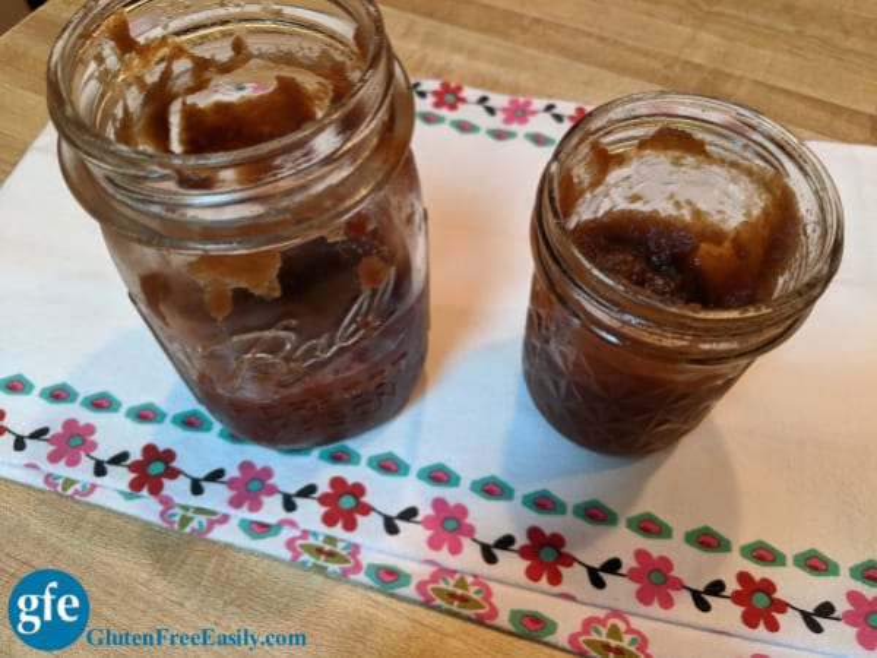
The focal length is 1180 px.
Operator: Is the jar rim at pixel (648, 301) nearer the camera than the small glass jar at pixel (670, 265), or is it the reverse?
Robot: The jar rim
Operator: What gripper opening do I need for the jar rim at pixel (648, 301)?
Robot: 0.069 meters
Operator: Can I get the width of the small glass jar at pixel (670, 265)?
Robot: 0.073 meters
